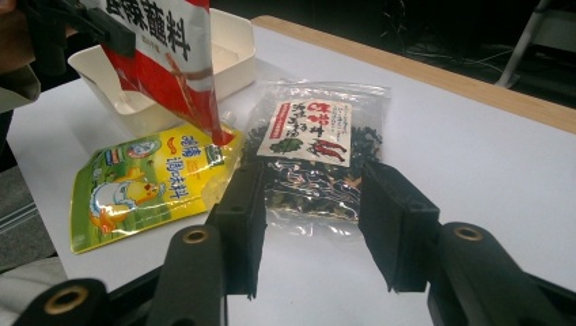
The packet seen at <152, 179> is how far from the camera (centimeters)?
About 32.3 centimeters.

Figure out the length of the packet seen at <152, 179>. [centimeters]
About 18.7 centimeters.

